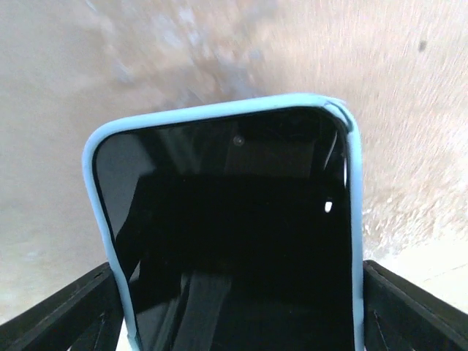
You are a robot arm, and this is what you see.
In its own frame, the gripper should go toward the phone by 4mm to the left and 29mm up.
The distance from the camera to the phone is 82mm.
